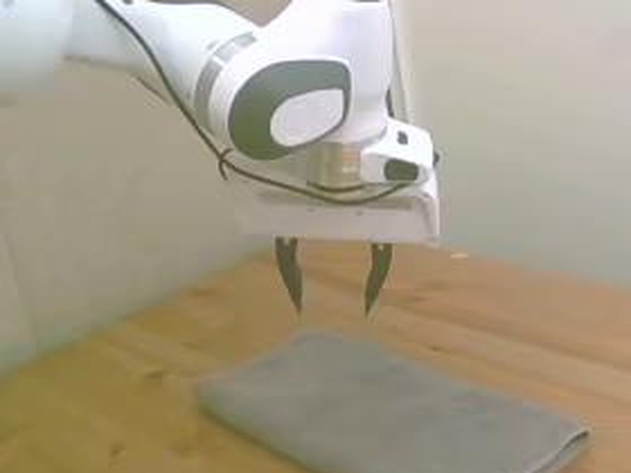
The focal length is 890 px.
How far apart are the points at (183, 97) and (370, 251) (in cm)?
24.9
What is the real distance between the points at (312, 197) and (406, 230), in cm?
9.3
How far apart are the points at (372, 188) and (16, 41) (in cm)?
35.7
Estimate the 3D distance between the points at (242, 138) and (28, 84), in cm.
16.8
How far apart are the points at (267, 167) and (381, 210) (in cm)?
11.1
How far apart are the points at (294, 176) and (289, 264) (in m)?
0.11
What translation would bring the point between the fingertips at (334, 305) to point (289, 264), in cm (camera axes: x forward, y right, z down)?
-4.0, -3.8, -4.7
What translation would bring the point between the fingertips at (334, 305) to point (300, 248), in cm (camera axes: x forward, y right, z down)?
-4.9, -2.6, -6.4
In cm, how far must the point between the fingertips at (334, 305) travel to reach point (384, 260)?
8.5
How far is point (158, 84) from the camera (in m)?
0.71
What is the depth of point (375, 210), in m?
0.81
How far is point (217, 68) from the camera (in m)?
0.67
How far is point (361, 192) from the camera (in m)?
0.80
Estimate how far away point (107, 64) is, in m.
0.68
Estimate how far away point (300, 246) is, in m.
0.84
